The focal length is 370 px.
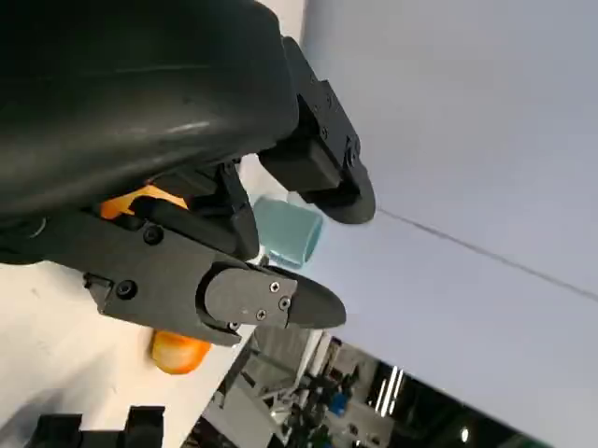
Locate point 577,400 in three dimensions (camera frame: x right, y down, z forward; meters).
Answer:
(0.458, 0.295, 0.609)

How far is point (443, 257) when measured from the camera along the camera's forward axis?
1.931 ft

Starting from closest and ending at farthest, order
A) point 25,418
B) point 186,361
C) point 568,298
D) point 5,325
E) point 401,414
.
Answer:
point 5,325
point 25,418
point 186,361
point 568,298
point 401,414

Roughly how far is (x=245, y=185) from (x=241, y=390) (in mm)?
1858

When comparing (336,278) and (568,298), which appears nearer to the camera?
(568,298)

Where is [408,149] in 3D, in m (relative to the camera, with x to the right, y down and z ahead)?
(0.147, -0.107, 0.517)

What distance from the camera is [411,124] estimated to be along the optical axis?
1.623ft

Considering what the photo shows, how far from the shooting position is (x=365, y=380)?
409.8 centimetres

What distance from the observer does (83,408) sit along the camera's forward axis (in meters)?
0.323

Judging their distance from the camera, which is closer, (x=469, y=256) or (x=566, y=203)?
(x=566, y=203)

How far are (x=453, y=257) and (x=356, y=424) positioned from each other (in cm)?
411.2

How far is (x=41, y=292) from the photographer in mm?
237

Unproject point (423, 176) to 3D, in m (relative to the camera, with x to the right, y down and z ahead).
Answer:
(0.172, -0.070, 0.529)

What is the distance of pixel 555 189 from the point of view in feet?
1.497

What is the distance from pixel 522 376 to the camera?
637 millimetres

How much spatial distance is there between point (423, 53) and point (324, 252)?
1.268 feet

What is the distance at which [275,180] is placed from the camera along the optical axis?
1.929 ft

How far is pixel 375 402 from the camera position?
409.0 centimetres

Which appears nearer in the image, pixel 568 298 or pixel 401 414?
pixel 568 298

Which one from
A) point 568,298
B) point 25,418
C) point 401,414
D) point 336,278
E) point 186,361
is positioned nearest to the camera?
point 25,418

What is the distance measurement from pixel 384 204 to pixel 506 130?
0.668 ft

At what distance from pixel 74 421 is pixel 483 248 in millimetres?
531

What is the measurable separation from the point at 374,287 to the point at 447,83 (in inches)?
15.09
